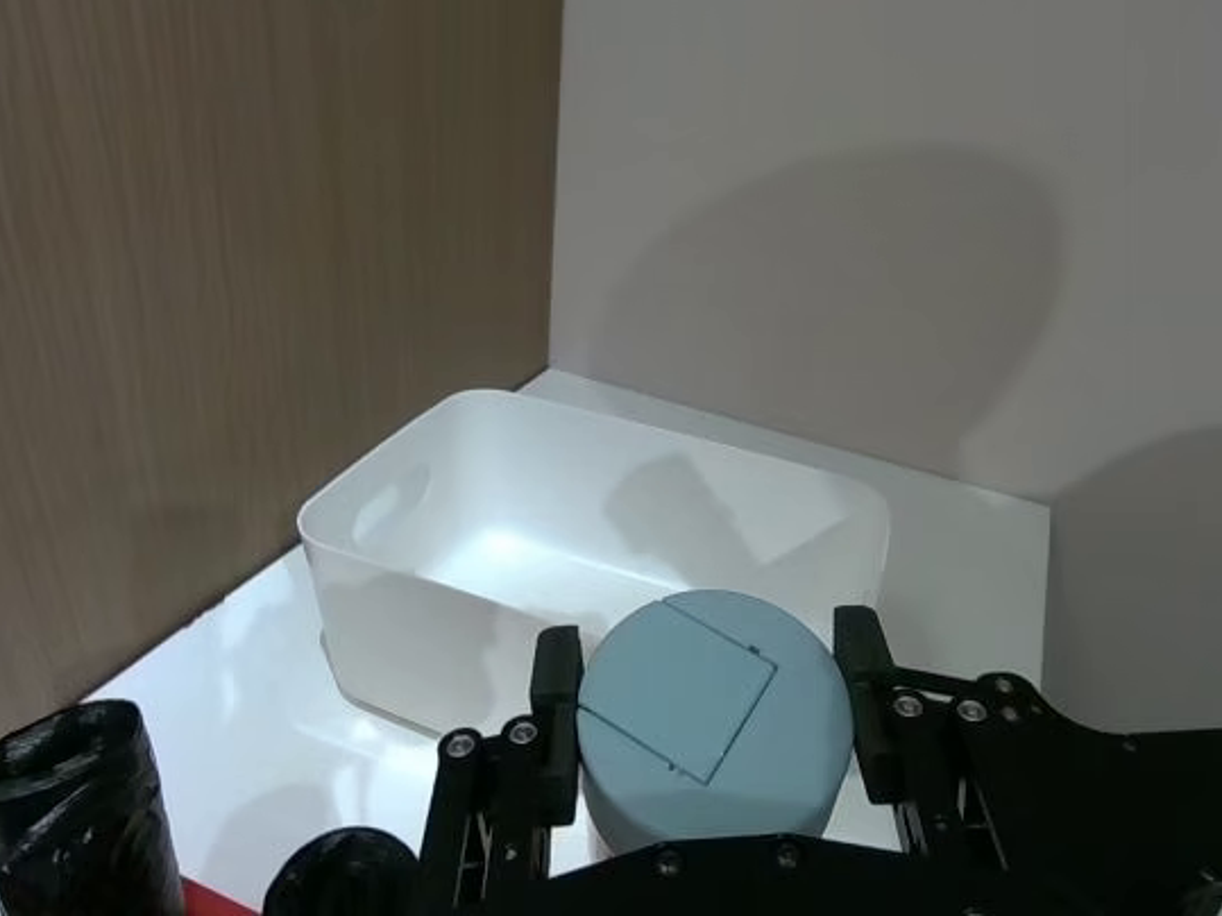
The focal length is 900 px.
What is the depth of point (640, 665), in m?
0.17
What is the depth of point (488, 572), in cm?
60.8
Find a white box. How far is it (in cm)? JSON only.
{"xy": [511, 518], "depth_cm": 64.2}
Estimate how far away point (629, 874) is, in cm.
13.4
